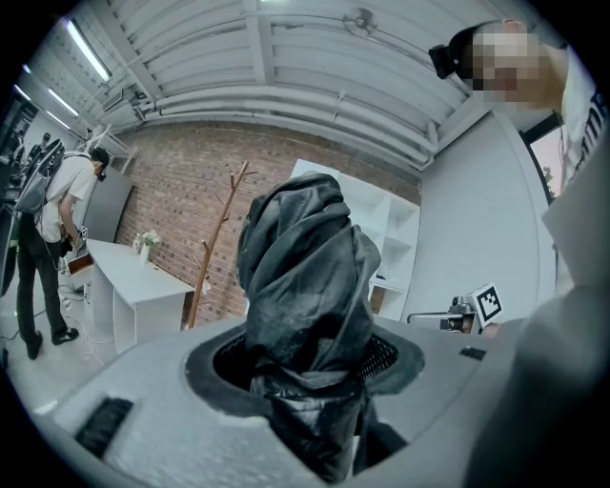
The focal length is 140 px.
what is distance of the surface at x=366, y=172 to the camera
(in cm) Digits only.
133.4

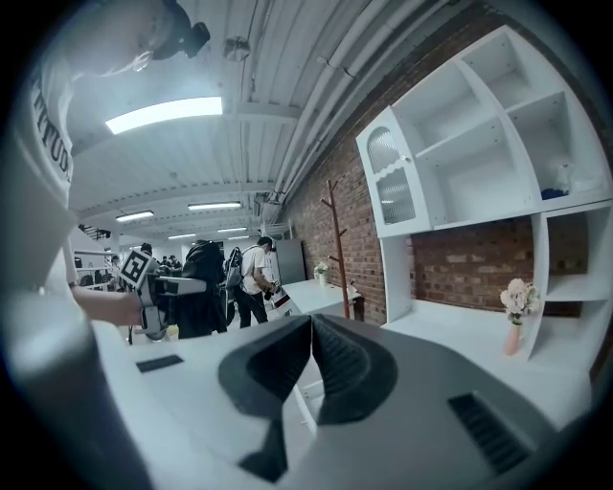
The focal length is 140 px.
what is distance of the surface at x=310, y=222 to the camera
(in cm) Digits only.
243.6

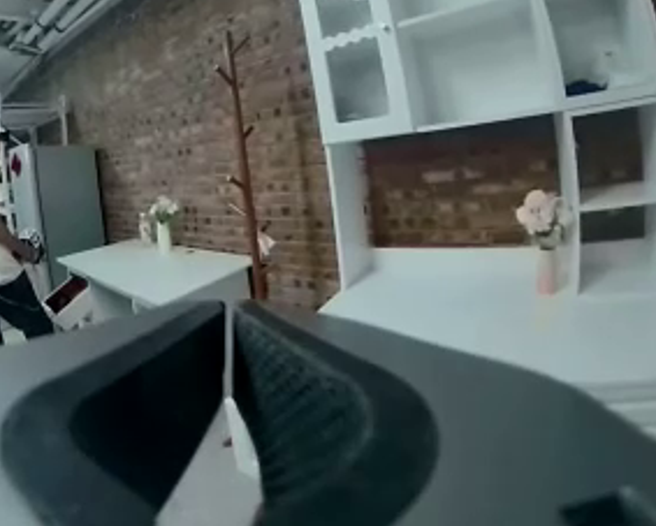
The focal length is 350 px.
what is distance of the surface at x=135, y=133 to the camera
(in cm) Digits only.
202.7

